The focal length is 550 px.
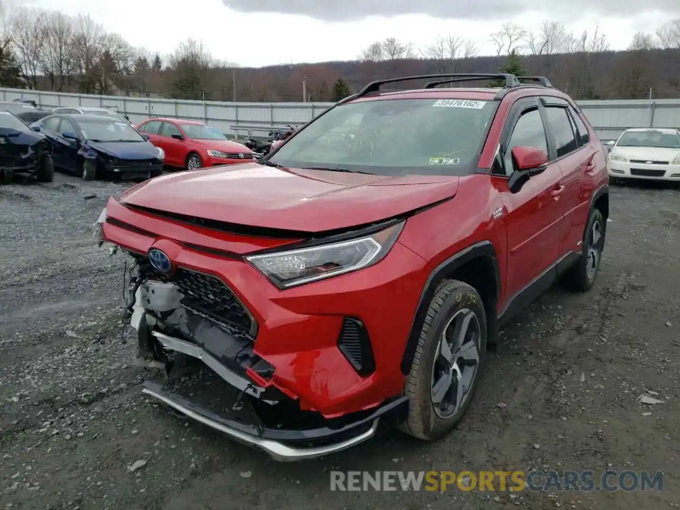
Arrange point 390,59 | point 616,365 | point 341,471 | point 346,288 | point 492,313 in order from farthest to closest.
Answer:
point 390,59 > point 616,365 > point 492,313 > point 341,471 > point 346,288

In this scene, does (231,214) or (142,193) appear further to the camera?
(142,193)

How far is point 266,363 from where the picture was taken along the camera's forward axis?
217cm

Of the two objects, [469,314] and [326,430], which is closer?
[326,430]

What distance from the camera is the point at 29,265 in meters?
5.67

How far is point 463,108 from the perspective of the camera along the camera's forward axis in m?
3.57

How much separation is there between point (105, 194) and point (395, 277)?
31.4 ft

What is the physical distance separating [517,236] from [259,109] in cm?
2882

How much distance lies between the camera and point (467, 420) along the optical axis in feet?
9.98

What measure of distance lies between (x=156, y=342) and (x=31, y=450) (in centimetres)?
80

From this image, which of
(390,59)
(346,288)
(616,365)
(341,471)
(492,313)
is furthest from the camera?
(390,59)

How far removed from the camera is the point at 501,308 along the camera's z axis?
3.28 m

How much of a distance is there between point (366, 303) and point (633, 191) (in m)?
12.9

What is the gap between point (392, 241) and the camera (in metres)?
2.33

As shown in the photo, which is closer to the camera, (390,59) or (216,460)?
(216,460)

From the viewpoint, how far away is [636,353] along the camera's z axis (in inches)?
155

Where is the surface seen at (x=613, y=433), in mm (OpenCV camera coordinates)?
(1474, 961, 2944)

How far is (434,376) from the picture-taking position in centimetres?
270

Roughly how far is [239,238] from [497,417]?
1.83 meters

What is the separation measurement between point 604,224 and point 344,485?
425 centimetres

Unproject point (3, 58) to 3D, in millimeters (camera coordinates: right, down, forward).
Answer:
(-36441, -21282, 59137)

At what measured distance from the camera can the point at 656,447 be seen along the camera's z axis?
282cm

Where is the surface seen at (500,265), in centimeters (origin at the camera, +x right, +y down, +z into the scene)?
(92, 6, 313)
